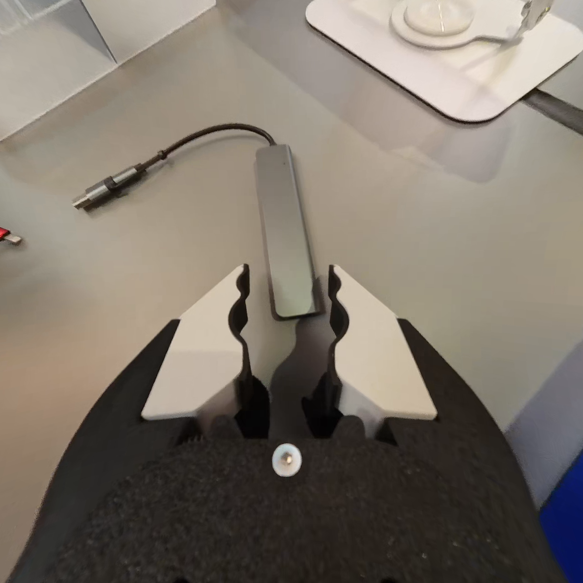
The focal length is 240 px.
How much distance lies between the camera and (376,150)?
197mm

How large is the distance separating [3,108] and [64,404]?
256 millimetres

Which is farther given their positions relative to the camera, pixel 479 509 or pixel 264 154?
pixel 264 154

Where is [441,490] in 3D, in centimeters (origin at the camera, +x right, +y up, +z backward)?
(2.8, -3.7, -4.5)

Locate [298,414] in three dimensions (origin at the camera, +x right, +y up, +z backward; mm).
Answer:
(4, -70, -138)

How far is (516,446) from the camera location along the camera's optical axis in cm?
12.8

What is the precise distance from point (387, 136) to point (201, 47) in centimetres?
21.6

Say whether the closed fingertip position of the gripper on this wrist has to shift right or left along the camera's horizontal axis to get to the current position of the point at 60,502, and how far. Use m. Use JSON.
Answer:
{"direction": "left", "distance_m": 0.044}

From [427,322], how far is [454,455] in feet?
0.36

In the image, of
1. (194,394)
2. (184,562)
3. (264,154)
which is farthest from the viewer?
(264,154)

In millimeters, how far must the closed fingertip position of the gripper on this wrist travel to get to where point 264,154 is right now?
105

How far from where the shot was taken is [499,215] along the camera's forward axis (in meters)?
0.17

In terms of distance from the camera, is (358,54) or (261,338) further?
(358,54)

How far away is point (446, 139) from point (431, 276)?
0.12 metres

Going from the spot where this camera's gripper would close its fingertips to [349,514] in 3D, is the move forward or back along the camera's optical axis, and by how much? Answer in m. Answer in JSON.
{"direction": "back", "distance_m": 0.110}

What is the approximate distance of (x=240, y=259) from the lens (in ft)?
0.56

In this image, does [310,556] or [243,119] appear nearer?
[310,556]

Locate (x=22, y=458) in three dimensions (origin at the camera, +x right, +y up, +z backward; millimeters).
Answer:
(-151, -94, -138)

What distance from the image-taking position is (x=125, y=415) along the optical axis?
6.2 cm

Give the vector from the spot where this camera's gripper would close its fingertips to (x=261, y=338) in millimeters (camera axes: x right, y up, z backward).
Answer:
(-18, -45, -1)

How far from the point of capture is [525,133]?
194mm

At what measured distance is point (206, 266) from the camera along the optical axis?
17.1 cm

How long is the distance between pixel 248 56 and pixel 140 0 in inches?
4.10

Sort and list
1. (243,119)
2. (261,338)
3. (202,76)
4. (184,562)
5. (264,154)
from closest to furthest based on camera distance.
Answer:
(184,562) < (261,338) < (264,154) < (243,119) < (202,76)

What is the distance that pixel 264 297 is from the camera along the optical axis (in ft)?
0.53

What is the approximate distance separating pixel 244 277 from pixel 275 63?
243mm

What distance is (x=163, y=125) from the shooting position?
218 millimetres
